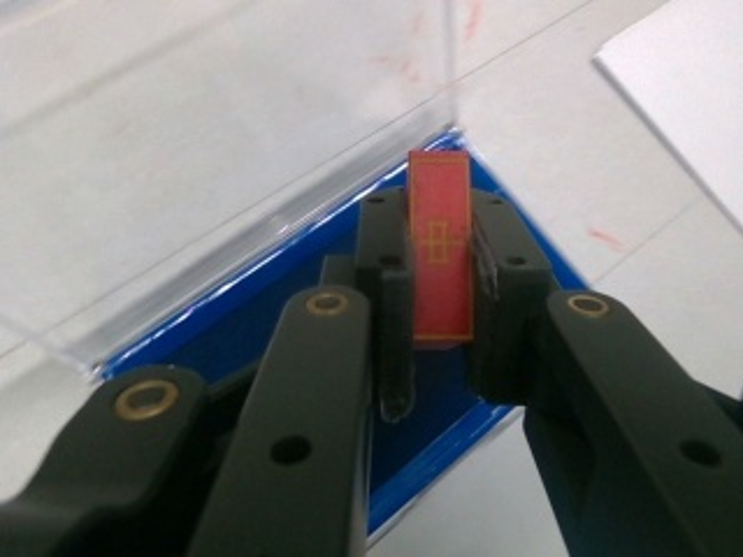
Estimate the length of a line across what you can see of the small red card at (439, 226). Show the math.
Physical size: about 3.9 cm
Edges: (439, 152), (439, 344)
Size in the image = 344 - 152 = 192 px
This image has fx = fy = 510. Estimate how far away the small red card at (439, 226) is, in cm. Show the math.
Depth = focal length * physical size / size in the image = 510 * 3.9 / 192 = 10.4 cm
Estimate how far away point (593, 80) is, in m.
0.201
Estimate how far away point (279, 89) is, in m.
0.185
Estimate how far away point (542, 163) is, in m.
0.189
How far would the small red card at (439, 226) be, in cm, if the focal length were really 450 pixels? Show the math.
Depth = focal length * physical size / size in the image = 450 * 3.9 / 192 = 9.1 cm
